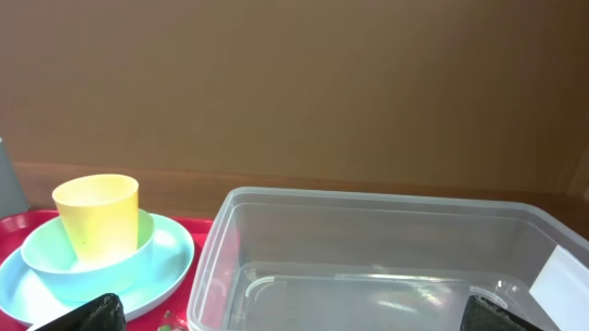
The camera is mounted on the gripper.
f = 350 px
The lateral move that lines the hand up with the cup at (97, 199) is 19 centimetres to the left.
I need to move sideways to line up with the light-blue plate at (22, 296), and the move is 25 centimetres to the left.
From the lens, the cup at (97, 199) is about 34 centimetres away.
